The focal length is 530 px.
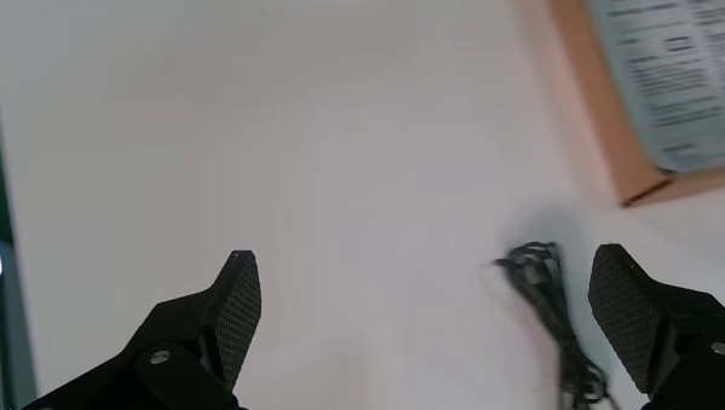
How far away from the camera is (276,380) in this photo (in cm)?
28.0

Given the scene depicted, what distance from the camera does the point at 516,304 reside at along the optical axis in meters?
0.298

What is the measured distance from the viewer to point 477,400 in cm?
28.0

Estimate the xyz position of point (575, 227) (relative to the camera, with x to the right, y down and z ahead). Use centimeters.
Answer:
(12.7, 1.4, 30.9)

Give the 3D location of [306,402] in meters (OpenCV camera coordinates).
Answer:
(-0.030, 0.105, 0.277)

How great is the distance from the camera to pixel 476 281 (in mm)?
301

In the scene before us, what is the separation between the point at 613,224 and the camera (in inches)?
12.13

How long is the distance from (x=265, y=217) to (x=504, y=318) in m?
0.149

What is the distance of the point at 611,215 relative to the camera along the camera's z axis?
31.0cm

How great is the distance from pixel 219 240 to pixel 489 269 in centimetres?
15.5

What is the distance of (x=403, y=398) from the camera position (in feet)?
0.916

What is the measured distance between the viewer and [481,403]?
0.280m

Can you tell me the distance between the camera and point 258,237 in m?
0.303

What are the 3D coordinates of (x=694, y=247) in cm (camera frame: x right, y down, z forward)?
(19.8, 2.5, 30.2)
